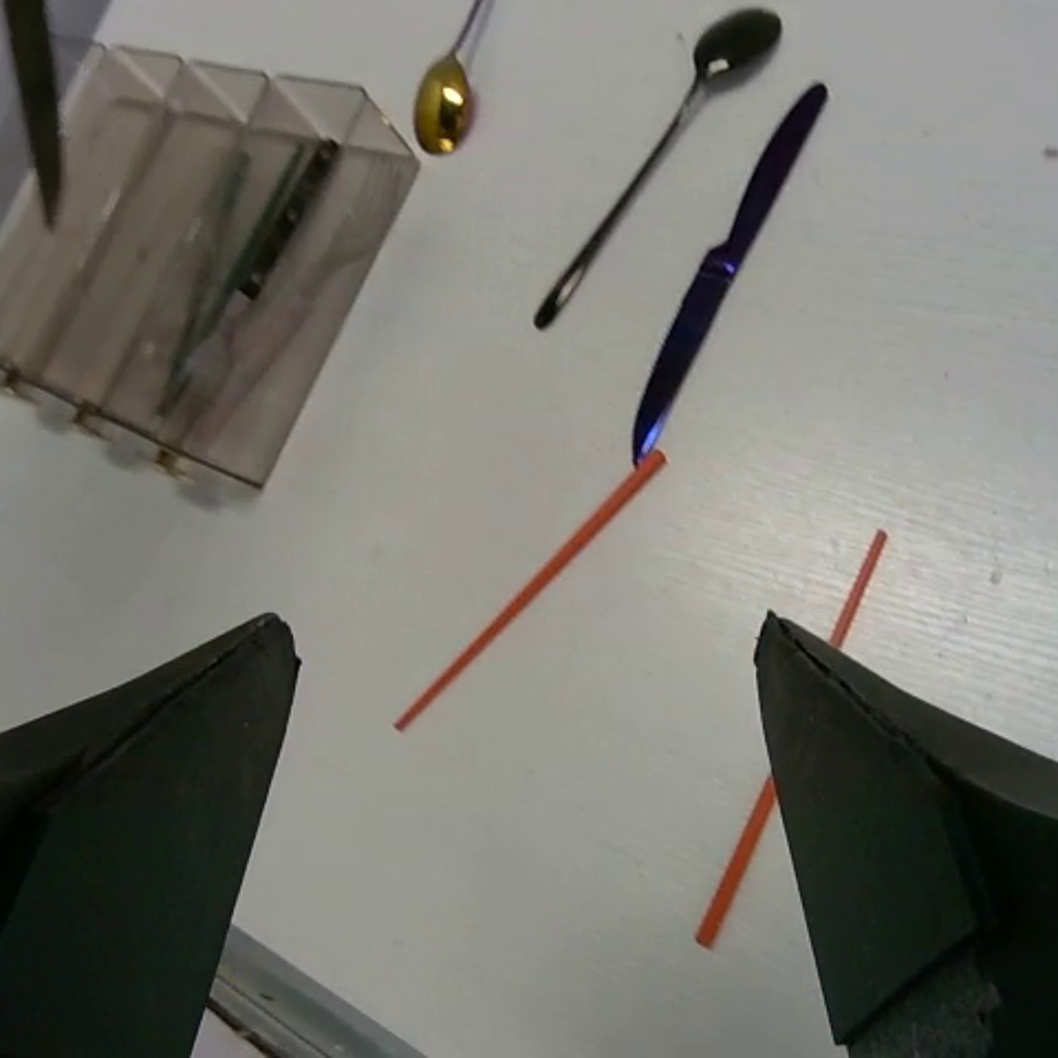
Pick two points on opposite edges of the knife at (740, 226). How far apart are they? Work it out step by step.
True size ≈ 20.4 cm
Edges: (632, 445), (809, 89)
Size in the image = sqrt((809 - 632)^2 + (445 - 89)^2) = 398 px
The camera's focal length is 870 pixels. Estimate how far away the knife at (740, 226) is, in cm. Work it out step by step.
Depth = focal length * true size / size in the image = 870 * 20.4 / 398 = 44.6 cm
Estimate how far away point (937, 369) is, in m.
0.379
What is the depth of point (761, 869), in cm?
35.4
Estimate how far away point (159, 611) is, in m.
0.510
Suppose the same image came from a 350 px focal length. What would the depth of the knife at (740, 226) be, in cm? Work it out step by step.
Depth = focal length * true size / size in the image = 350 * 20.4 / 398 = 17.9 cm
